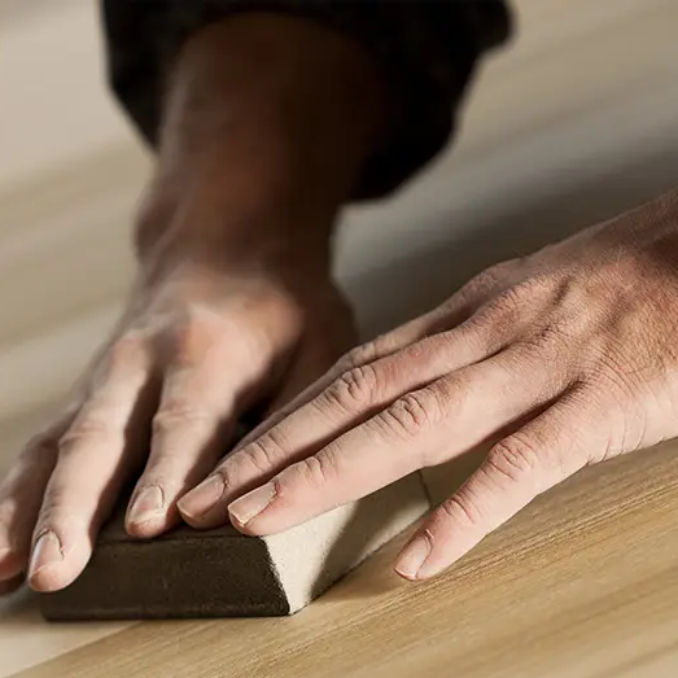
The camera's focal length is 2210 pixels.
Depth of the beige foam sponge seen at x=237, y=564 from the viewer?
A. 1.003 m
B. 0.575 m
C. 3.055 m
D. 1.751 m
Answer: B
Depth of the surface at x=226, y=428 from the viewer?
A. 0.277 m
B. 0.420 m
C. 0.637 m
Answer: C
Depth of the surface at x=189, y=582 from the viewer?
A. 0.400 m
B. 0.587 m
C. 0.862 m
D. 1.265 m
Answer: B
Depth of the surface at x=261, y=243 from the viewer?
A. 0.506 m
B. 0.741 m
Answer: B
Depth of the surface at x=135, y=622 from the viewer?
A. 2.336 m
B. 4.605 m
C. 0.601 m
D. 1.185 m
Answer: C
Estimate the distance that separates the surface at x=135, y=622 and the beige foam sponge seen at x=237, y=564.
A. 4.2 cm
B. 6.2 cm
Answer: A
